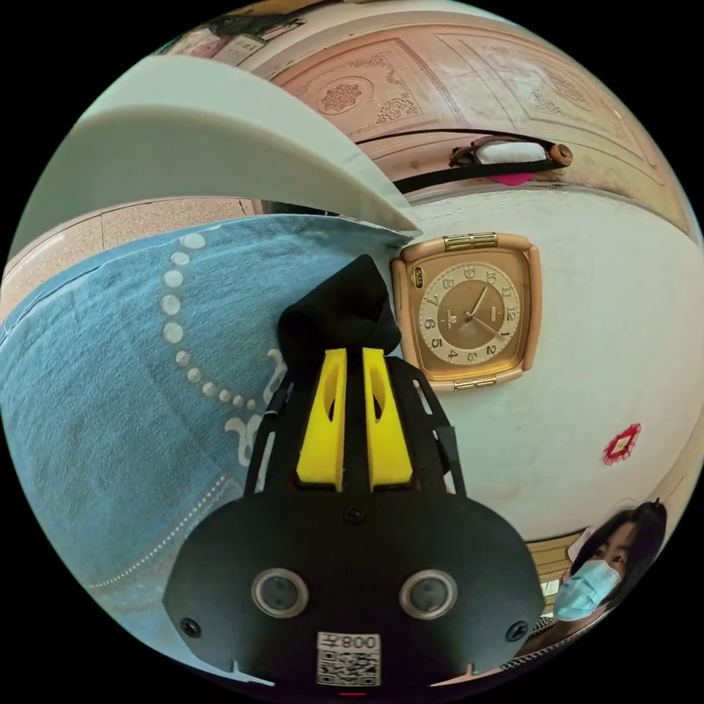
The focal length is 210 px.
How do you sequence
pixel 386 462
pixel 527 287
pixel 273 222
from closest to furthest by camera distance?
pixel 386 462 < pixel 273 222 < pixel 527 287

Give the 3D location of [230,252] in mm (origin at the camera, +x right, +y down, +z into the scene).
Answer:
(-70, -58, 94)

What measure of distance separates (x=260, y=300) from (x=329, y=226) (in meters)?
0.100

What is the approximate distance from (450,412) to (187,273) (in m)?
0.634

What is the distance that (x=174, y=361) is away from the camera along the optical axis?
0.230 feet

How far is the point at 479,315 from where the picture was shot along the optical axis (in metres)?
0.374

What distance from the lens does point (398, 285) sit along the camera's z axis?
13.96 inches

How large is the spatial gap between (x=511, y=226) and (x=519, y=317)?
0.193m

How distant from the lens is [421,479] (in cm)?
6.0

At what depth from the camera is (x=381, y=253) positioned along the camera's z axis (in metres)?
0.297

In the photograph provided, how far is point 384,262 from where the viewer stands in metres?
0.319

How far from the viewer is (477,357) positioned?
1.353ft

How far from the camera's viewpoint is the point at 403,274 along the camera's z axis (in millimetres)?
342

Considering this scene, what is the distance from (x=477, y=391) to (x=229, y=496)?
0.571 metres

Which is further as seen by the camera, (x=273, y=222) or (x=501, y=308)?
(x=501, y=308)

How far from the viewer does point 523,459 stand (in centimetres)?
55.4

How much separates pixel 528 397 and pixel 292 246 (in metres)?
0.636

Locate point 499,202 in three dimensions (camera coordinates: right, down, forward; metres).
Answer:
(0.295, -0.318, 0.291)

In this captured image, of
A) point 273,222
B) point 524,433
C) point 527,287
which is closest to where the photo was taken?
point 273,222

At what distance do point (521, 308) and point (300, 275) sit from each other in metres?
0.431

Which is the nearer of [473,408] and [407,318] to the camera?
[407,318]

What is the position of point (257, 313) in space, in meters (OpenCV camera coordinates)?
(-0.057, -0.026, 0.111)
